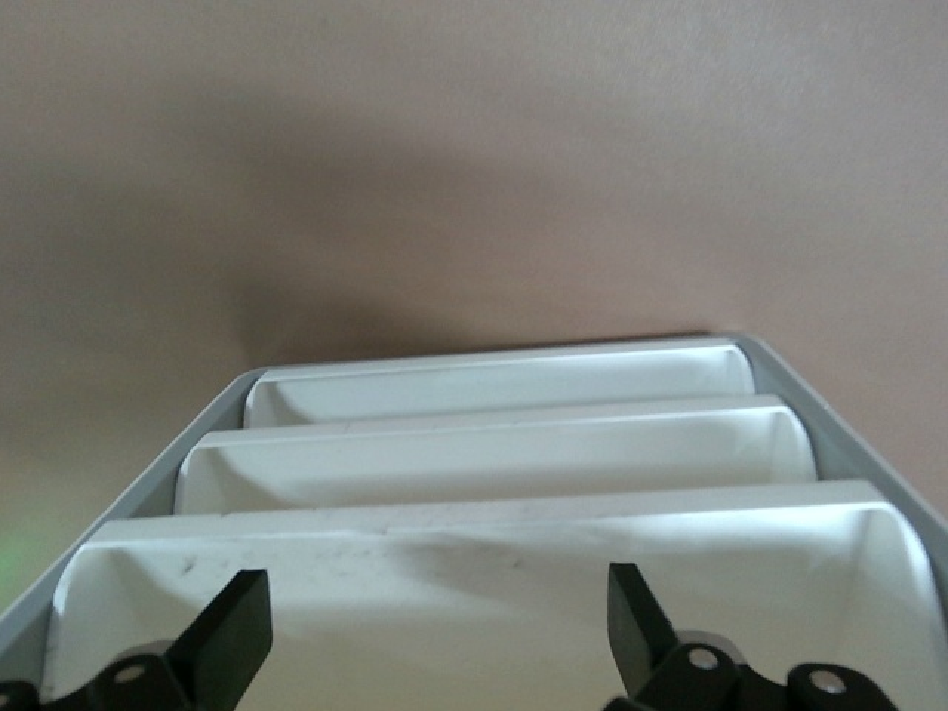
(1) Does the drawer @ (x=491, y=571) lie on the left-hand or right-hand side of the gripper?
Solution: right
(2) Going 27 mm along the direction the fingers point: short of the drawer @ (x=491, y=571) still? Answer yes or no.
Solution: no
